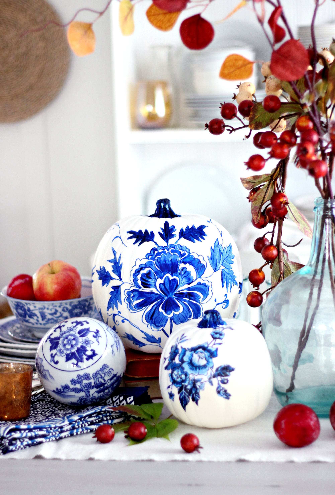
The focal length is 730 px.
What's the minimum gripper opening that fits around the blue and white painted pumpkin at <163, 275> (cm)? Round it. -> Roughly 20 centimeters
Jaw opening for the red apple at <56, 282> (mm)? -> Roughly 79 millimeters
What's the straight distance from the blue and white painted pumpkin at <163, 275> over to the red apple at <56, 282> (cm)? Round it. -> Roughly 28 centimeters
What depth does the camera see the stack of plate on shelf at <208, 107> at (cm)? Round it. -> Roughly 222 centimeters
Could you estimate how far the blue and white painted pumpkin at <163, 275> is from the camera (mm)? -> Roughly 971 millimeters
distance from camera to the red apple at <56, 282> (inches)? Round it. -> Roughly 47 inches
